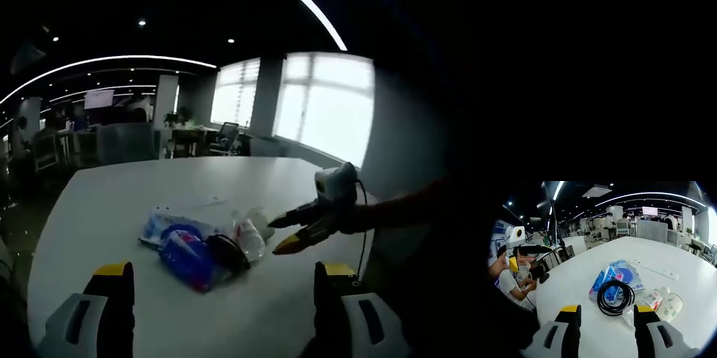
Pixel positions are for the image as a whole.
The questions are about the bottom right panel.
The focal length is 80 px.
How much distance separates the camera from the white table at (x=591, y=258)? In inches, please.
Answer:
It's about 22.2 inches away.
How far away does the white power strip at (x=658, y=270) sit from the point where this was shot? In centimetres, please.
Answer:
33.9 centimetres or so.
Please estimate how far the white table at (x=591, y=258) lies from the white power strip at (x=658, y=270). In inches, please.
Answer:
Around 17.5 inches.
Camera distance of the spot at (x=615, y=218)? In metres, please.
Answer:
4.420 metres.
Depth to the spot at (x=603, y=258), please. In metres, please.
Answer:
I'd say 0.528 metres.
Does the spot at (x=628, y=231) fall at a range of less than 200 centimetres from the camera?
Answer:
No.
